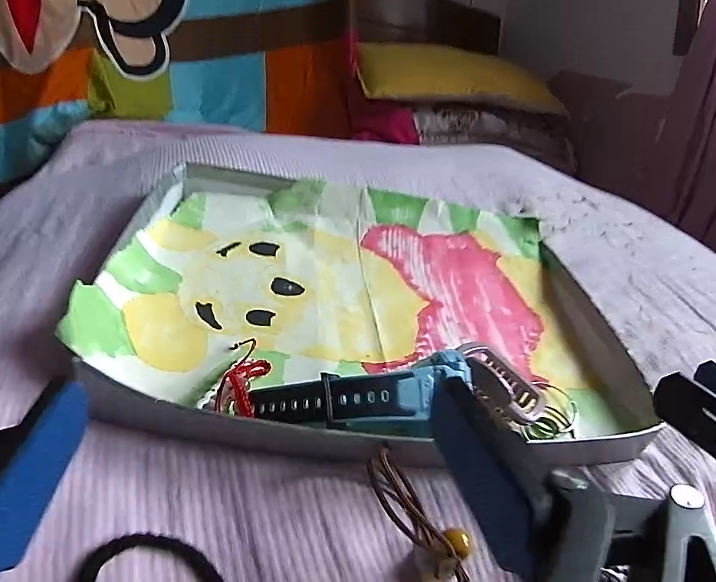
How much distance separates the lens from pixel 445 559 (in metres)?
0.174

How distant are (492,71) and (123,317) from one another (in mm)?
1360

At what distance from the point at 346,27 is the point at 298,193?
1096 mm

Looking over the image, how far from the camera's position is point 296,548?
0.173 m

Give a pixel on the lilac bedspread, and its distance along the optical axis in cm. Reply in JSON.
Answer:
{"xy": [305, 578], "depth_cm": 16.3}

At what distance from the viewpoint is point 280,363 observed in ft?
0.839

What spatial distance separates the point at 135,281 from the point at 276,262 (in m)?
0.109

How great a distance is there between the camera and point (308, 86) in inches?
51.60

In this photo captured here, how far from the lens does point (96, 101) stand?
997 millimetres

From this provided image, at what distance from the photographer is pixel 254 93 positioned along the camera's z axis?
4.237ft

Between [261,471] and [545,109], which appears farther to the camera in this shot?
[545,109]

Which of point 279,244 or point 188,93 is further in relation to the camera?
point 188,93

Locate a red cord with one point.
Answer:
[240,386]

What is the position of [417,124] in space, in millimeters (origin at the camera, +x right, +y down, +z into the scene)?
(172, -439, 1213)

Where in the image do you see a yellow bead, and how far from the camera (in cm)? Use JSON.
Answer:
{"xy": [458, 543], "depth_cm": 17.8}

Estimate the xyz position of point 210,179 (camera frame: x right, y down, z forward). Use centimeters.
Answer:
(-12.3, -9.4, 37.6)

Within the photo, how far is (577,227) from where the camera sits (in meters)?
0.508

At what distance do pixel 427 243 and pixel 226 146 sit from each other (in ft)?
0.809

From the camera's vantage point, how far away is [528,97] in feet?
4.147

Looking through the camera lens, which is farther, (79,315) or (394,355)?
(394,355)
